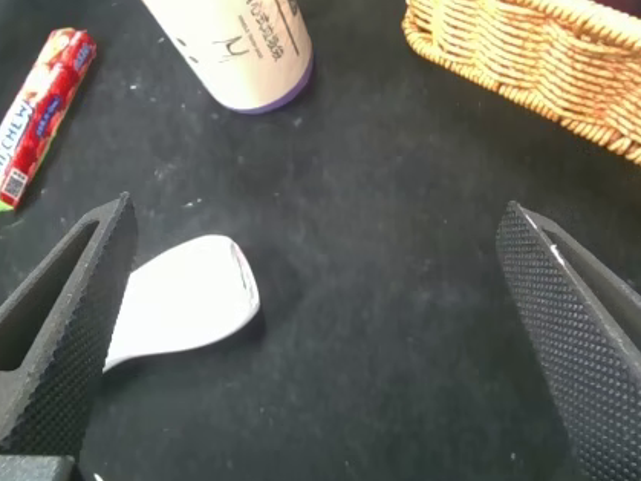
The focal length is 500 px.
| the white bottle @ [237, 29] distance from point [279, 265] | 111 mm. |
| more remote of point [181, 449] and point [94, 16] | Point [94, 16]. |
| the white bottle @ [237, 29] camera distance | 222 mm. |
